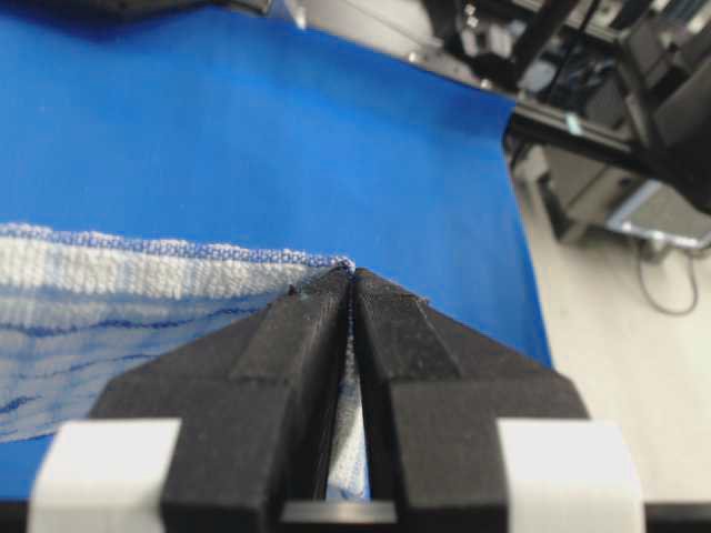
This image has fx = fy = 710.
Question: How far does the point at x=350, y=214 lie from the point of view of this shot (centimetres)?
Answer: 41.5 cm

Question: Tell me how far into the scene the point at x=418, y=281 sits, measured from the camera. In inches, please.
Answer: 16.0 in

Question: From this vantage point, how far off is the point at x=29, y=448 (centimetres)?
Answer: 26.7 cm

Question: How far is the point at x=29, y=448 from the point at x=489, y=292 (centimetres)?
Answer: 26.5 cm

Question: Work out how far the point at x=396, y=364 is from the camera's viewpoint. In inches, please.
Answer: 3.9 in

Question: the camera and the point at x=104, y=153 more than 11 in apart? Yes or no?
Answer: yes

